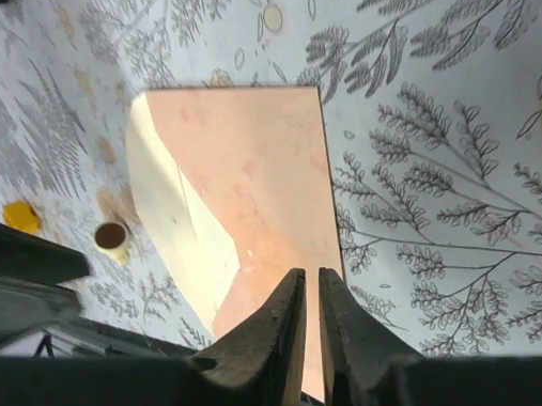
**Question:** Which is closer to the camera if you compare the surface at (367,131) and the surface at (31,116)? Tell me briefly.
**Answer:** Going with the surface at (367,131).

**Question:** Let me check the distance from the surface at (217,344) to the surface at (120,8). Tell me briefly.
**Answer:** Roughly 197 mm in a straight line.

**Question:** What's the camera's distance to the surface at (120,8)? Tell me briefly.
**Answer:** About 231 mm.

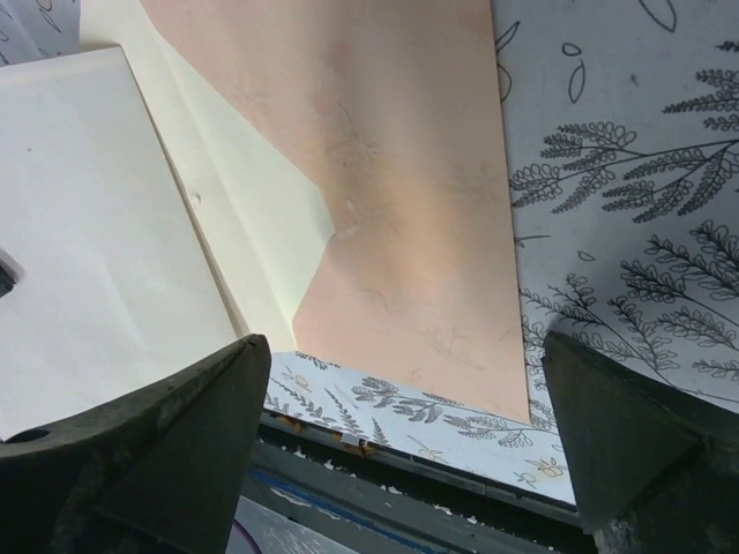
**Question:** Which is closer to the camera if you compare the surface at (489,530) and the surface at (527,462)? Tell me briefly.
**Answer:** Going with the surface at (527,462).

**Question:** Let me check the distance from the surface at (360,335) to the surface at (639,451). Tell me briefly.
**Answer:** Roughly 127 mm in a straight line.

**Question:** What's the camera's distance to the surface at (360,335)? Tell me briefly.
**Answer:** About 200 mm.

